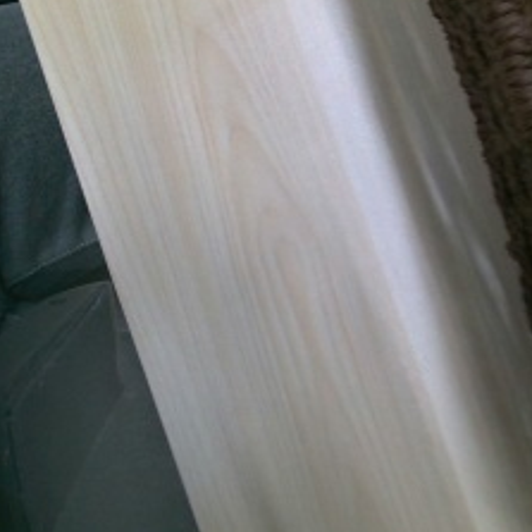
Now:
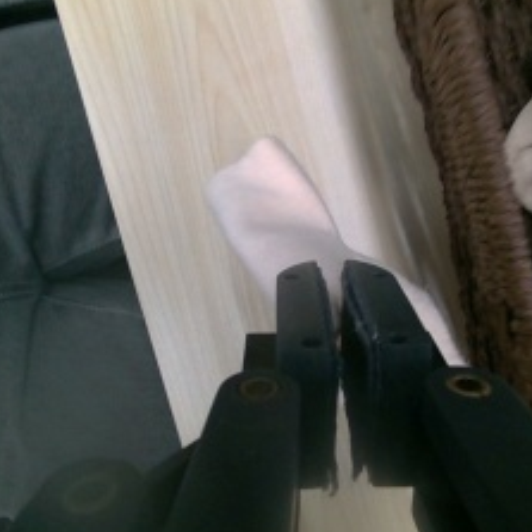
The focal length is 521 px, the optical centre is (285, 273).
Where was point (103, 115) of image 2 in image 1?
[63, 67]
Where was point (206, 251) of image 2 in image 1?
[194, 219]
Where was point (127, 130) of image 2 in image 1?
[92, 82]
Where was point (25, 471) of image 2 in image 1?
out of view
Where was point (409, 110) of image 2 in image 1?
[427, 32]
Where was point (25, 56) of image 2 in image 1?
out of view
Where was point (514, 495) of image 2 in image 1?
on the gripper
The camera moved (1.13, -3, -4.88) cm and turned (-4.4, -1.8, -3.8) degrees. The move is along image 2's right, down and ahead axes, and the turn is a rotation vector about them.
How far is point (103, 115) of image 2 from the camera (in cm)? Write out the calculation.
Match in image 1: (63, 67)
Lens distortion: small
With the camera's turn undone = (63, 67) rotated by (4.4, 1.8, 3.8) degrees = (90, 8)
Shift in y = 8 - 115 = -107 px
Pixels from centre = 8 - 273 = -265 px
Depth = (focal length · move down - pixels from centre · move ahead) / shift = (521 · (-3) - (-265) · (-4.88)) / (-107) = (-1563 - 1293.2) / (-107) = -2856.2 / (-107) = 26.7 cm
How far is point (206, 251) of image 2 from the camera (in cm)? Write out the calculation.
Match in image 1: (194, 219)
Lens distortion: small
With the camera's turn undone = (194, 219) rotated by (4.4, 1.8, 3.8) degrees = (215, 173)
Shift in y = 173 - 251 = -78 px
Pixels from centre = 173 - 273 = -100 px
Depth = (focal length · move down - pixels from centre · move ahead) / shift = (521 · (-3) - (-100) · (-4.88)) / (-78) = (-1563 - 488) / (-78) = -2051 / (-78) = 26.3 cm
